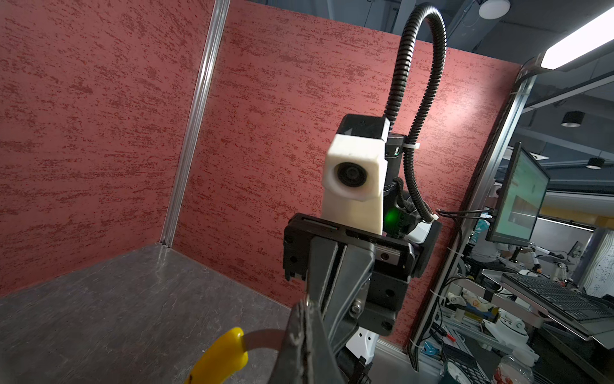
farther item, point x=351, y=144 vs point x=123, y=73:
Point x=123, y=73.
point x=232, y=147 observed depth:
84.3 cm.
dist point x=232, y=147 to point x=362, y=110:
50.1 cm.
